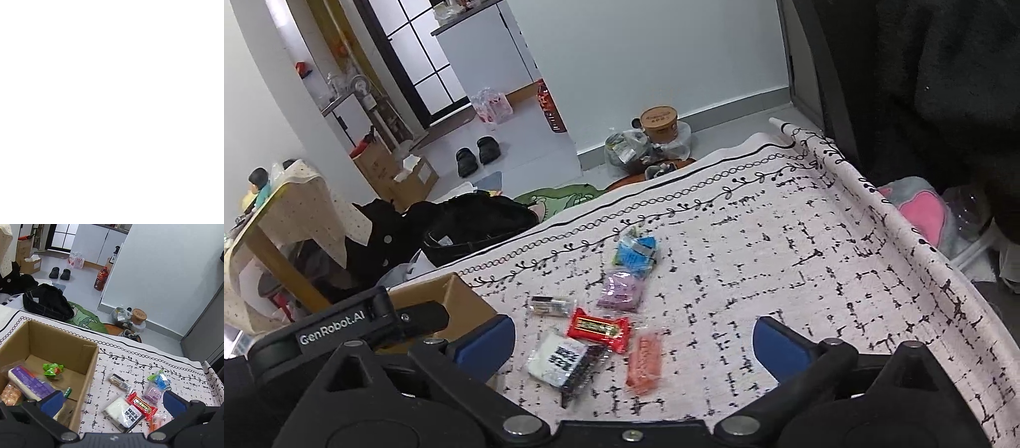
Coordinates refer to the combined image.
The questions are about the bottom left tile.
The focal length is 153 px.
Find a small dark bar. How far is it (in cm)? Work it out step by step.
Pixel: (119, 381)
Endpoints: (110, 376), (131, 391)
Apparent size = √((131 − 110)² + (391 − 376)²) = 26 px
True size ≈ 5.8 cm
Depth = focal length × true size / apparent size = 153 × 5.8 / 26 = 34.1 cm
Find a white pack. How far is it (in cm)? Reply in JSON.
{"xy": [122, 410], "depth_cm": 27.4}
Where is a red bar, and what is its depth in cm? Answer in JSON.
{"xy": [141, 406], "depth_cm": 30.3}
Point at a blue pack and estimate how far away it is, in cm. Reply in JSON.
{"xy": [159, 379], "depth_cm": 35.5}
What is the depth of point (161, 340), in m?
1.402
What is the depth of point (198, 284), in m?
1.061
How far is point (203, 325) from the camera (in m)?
1.206
